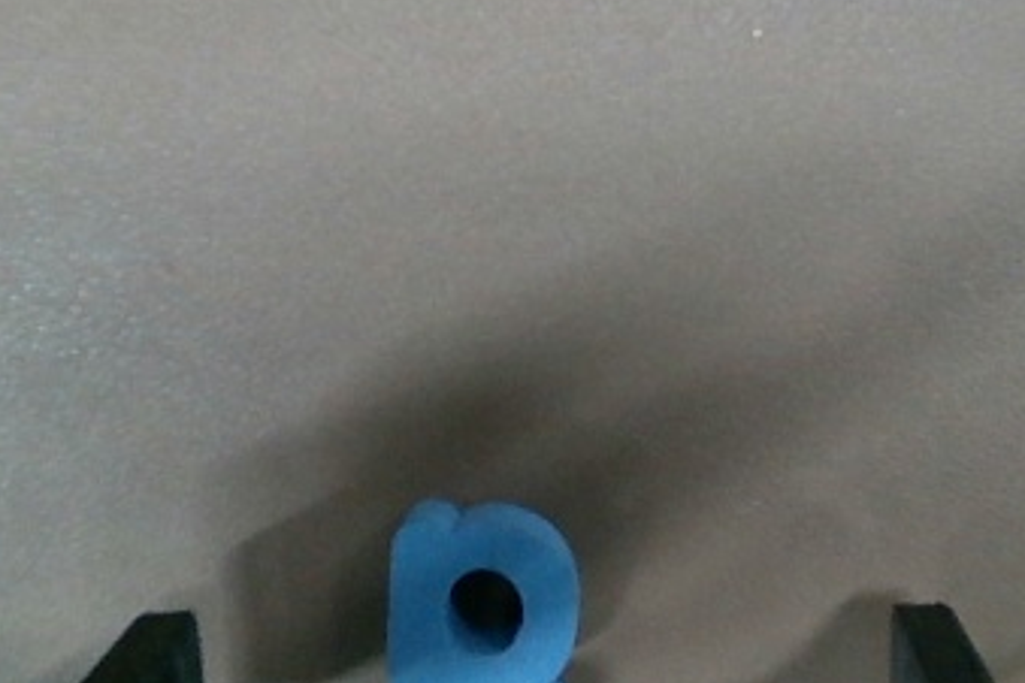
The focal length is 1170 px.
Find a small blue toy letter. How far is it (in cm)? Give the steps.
Pixel: (482, 633)
Endpoints: (387, 632), (575, 641)
Apparent size = √((575 − 387)² + (641 − 632)²) = 188 px
Physical size ≈ 2.3 cm
Depth = focal length × physical size ÷ apparent size = 1170 × 2.3 ÷ 188 = 14.3 cm
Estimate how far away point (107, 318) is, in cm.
14.8
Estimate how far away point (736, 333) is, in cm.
14.8
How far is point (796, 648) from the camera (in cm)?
15.4
